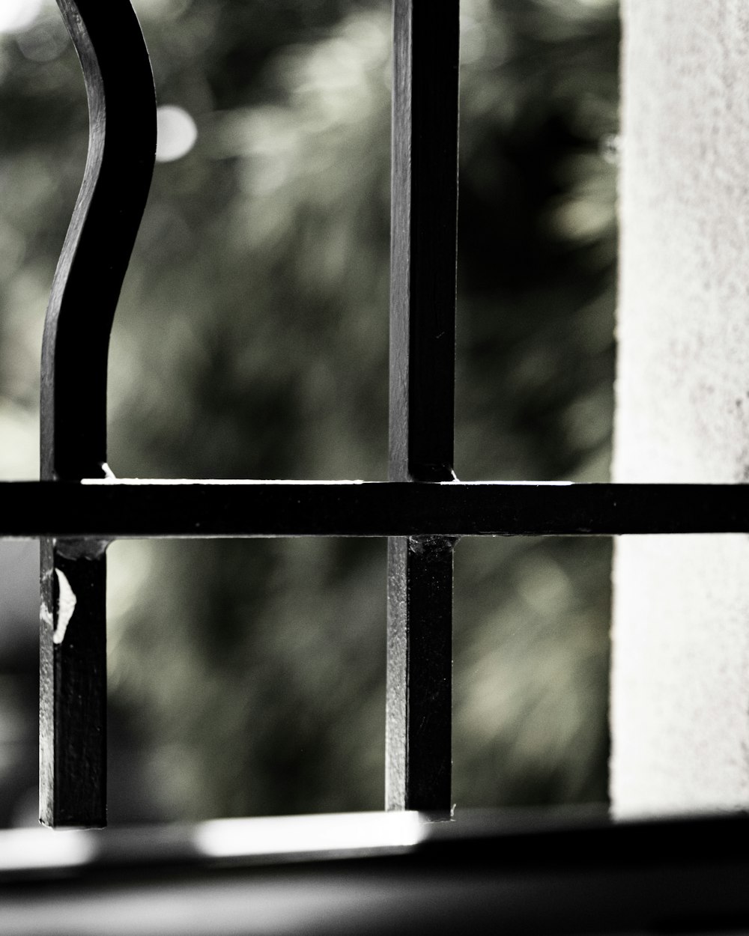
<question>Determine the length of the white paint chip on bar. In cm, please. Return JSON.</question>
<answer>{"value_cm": 1.9}</answer>
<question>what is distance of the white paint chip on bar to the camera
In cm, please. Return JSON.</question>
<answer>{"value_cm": 38.6}</answer>
